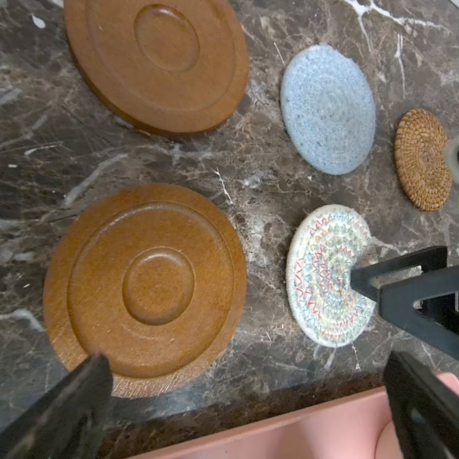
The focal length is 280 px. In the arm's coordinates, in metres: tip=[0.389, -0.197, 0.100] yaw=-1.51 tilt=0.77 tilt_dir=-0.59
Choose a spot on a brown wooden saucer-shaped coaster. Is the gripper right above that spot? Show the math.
Brown wooden saucer-shaped coaster: at (145, 297)
Spot straight below the gripper: (180, 319)
Error right in the image ≈ -0.019 m
Error up in the image ≈ 0.012 m
Image right, in the arm's axes = (cos(yaw), sin(yaw)) = (cos(-1.51), sin(-1.51)) = (0.061, -0.998)
Image up, in the arm's axes = (-sin(yaw), cos(yaw)) = (0.998, 0.061)
Move = error right * image right + error up * image up = -0.019 * (0.061, -0.998) + 0.012 * (0.998, 0.061) = (0.011, 0.020) m
Target = tip + move = (0.389, -0.197) + (0.011, 0.020) = (0.400, -0.177) m
Length of the move = sqrt(0.011^2 + 0.020^2) = 0.023 m
Lined up (within 0.02 m)? 0.023 >= 0.02, so no
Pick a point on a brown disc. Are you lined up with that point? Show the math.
Brown disc: at (150, 21)
Spot straight below the gripper: (180, 319)
Error right in the image ≈ -0.022 m
Error up in the image ≈ 0.167 m
Image right, in the arm's axes = (cos(yaw), sin(yaw)) = (cos(-1.51), sin(-1.51)) = (0.061, -0.998)
Image up, in the arm's axes = (-sin(yaw), cos(yaw)) = (0.998, 0.061)
Move = error right * image right + error up * image up = -0.022 * (0.061, -0.998) + 0.167 * (0.998, 0.061) = (0.165, 0.032) m
Target = tip + move = (0.389, -0.197) + (0.165, 0.032) = (0.554, -0.165) m
Length of the move = sqrt(0.165^2 + 0.032^2) = 0.168 m
Lined up (within 0.02 m)? 0.168 >= 0.02, so no
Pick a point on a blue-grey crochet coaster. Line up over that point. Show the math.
Blue-grey crochet coaster: at (324, 95)
Spot straight below the gripper: (180, 319)
Error right in the image ≈ 0.119 m
Error up in the image ≈ 0.157 m
Image right, in the arm's axes = (cos(yaw), sin(yaw)) = (cos(-1.51), sin(-1.51)) = (0.061, -0.998)
Image up, in the arm's axes = (-sin(yaw), cos(yaw)) = (0.998, 0.061)
Move = error right * image right + error up * image up = 0.119 * (0.061, -0.998) + 0.157 * (0.998, 0.061) = (0.164, -0.109) m
Target = tip + move = (0.389, -0.197) + (0.164, -0.109) = (0.553, -0.306) m
Length of the move = sqrt(0.164^2 + (-0.109)^2) = 0.197 m
Lined up before the move (within 0.02 m)? 0.197 >= 0.02, so no
